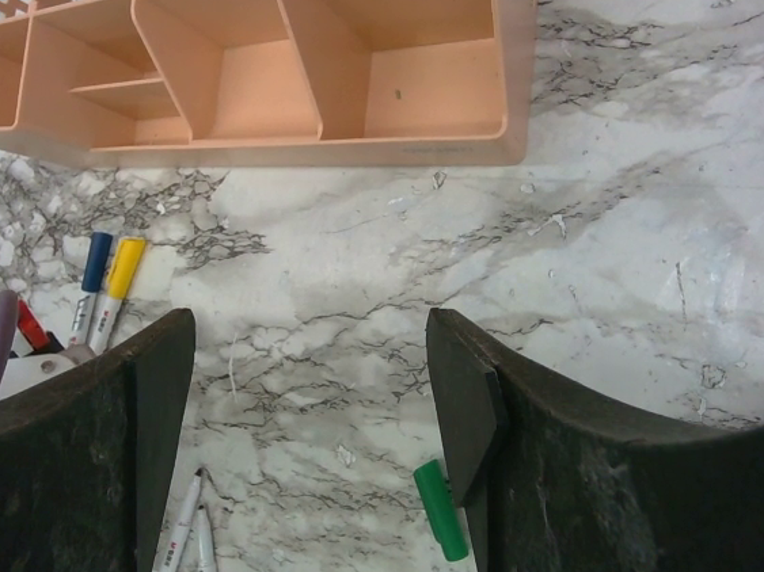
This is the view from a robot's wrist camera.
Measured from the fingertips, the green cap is 13 cm away.
